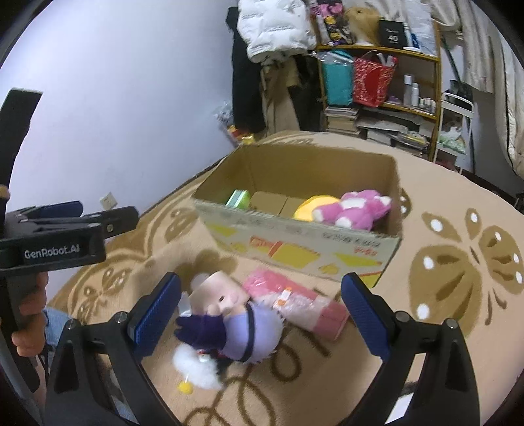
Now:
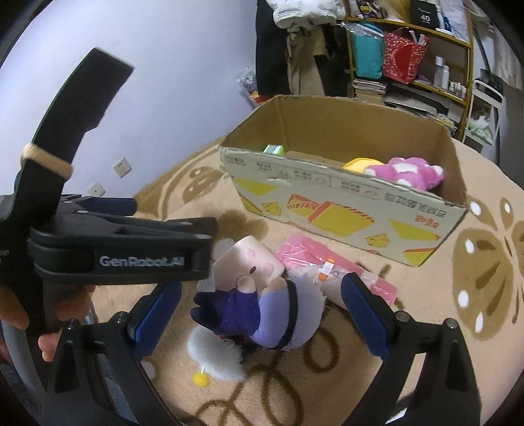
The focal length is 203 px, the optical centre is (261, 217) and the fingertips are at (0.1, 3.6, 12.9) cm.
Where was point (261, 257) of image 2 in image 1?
[229, 288]
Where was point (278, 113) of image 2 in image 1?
[243, 161]
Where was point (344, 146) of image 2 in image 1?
[304, 185]
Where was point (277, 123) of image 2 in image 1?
[244, 169]
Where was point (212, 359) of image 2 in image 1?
[193, 371]
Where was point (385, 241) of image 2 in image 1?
[335, 269]
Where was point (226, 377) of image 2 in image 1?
[207, 386]
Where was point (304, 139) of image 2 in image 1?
[269, 181]
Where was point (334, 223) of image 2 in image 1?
[289, 257]
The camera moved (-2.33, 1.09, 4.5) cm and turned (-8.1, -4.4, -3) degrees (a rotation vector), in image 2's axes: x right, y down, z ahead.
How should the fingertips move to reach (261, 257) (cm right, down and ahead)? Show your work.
Match in image 1: (229, 288)
Lens distortion: too large to triangulate
Depth by eye ≈ 18.0 cm
Right of the camera = (x − centre x) × depth ÷ focal length = (261 − 261) × 18.0 ÷ 203 = 0.0 cm
Down from the camera = (y − centre y) × depth ÷ focal length = (257 − 217) × 18.0 ÷ 203 = 3.5 cm
From the fingertips = (right, down, depth) − fingertips = (0.0, 3.5, 18.0) − (0.1, 3.6, 12.9) = (-0.1, -0.1, 5.1) cm
Between the fingers? no
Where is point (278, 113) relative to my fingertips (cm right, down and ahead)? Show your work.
Match in image 1: (243, 161)
Lens distortion: too large to triangulate
Depth by eye ≈ 27.5 cm
Right of the camera ≈ 2.5 cm
Down from the camera ≈ -15.5 cm
From the fingertips = (right, down, depth) − fingertips = (2.5, -15.5, 27.5) − (0.1, 3.6, 12.9) = (2.4, -19.1, 14.6) cm
Between the fingers? no
